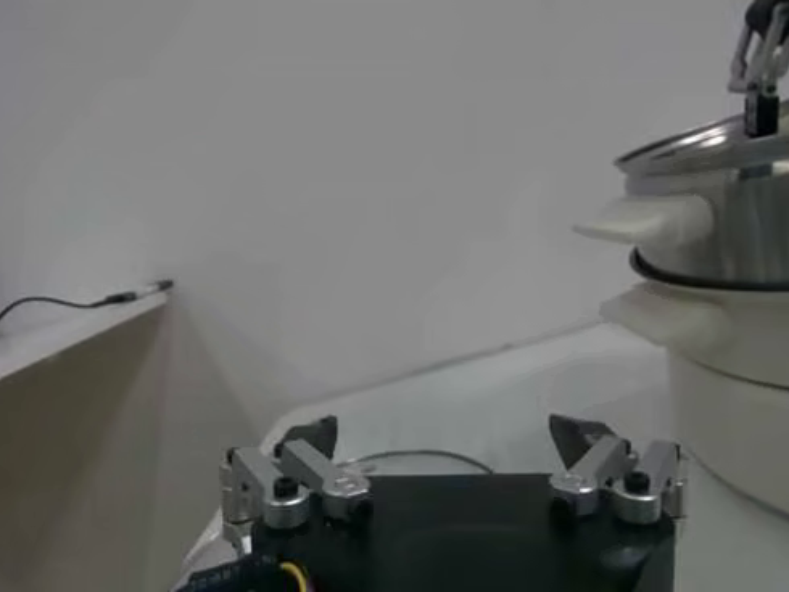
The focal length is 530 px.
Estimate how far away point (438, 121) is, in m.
0.640
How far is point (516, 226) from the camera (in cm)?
66.9
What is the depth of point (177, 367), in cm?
73.8
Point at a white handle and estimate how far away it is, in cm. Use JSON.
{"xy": [667, 221], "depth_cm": 26.9}
